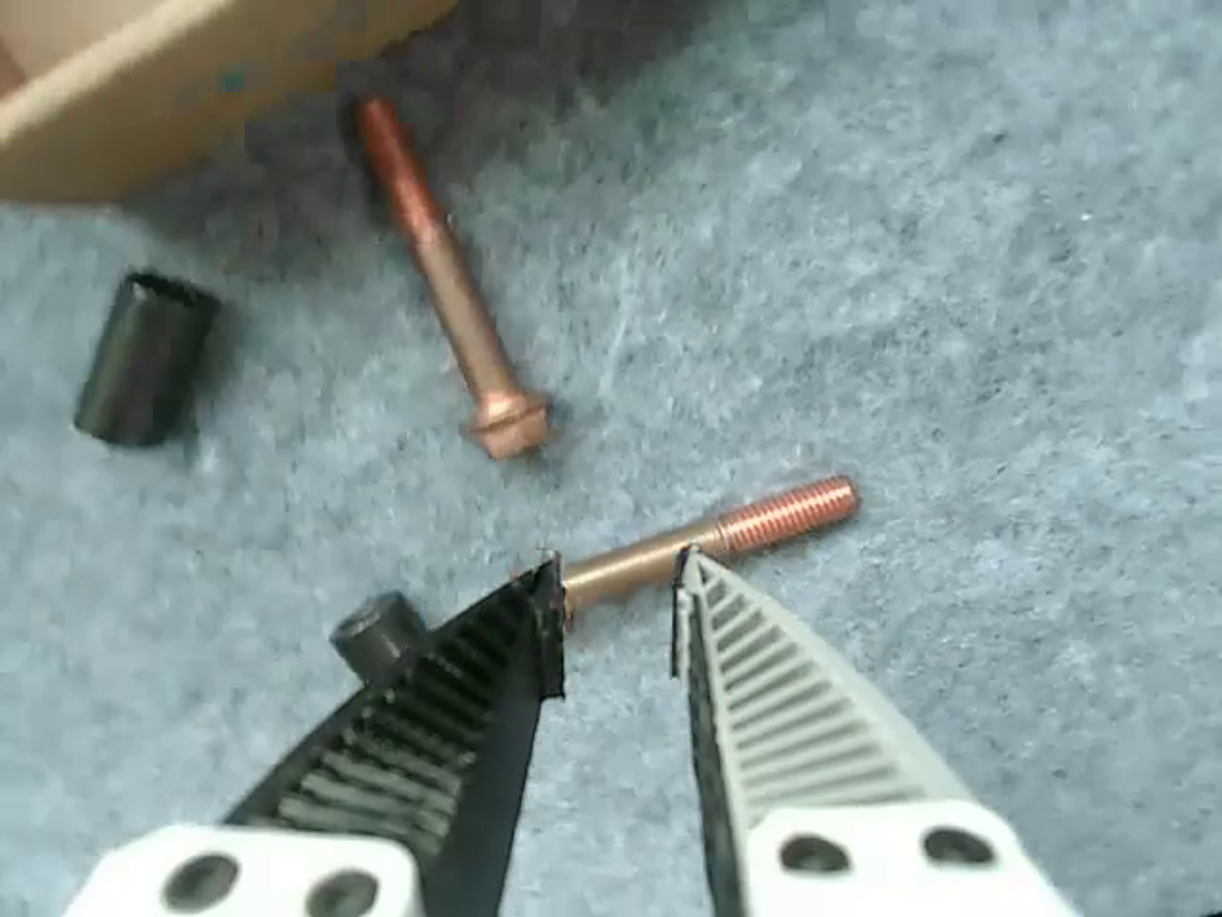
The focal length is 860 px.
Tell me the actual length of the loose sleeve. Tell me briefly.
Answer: I'd say 3.5cm.
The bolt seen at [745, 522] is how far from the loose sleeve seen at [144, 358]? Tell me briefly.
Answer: Around 12.4cm, point to point.
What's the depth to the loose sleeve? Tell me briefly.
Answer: 16.9cm.
